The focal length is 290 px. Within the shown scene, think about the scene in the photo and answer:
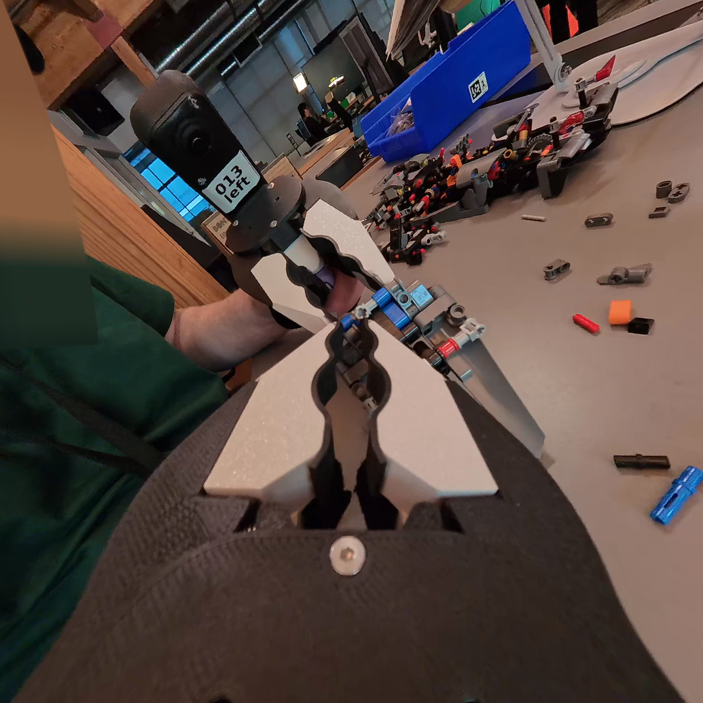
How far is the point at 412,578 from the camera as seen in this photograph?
0.047m

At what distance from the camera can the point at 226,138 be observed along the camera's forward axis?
0.189 meters

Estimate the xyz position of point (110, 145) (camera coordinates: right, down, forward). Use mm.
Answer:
(-3805, -3256, 4655)

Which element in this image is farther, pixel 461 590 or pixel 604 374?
pixel 604 374

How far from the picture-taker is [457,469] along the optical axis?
0.068 m

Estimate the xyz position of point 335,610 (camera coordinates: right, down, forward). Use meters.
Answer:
(-0.002, 0.038, 0.043)

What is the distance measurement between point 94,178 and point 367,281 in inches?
32.22

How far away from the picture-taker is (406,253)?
1.067 ft

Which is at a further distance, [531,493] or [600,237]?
[600,237]

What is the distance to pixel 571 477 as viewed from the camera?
0.130 m

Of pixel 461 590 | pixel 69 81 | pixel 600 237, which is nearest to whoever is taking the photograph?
pixel 461 590

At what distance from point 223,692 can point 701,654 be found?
136 millimetres

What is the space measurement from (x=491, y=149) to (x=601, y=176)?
11.6cm

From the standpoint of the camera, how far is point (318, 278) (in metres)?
0.228

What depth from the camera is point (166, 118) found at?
15.9 cm

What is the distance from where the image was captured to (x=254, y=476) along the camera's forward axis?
6.6 cm

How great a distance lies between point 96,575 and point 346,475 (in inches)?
6.27
